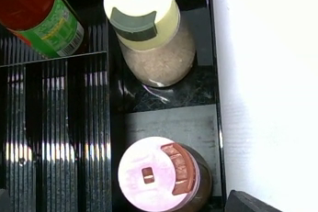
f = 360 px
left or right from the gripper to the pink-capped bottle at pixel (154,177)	right
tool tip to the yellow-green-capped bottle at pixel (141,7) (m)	0.144
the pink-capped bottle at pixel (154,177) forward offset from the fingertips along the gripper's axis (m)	0.048
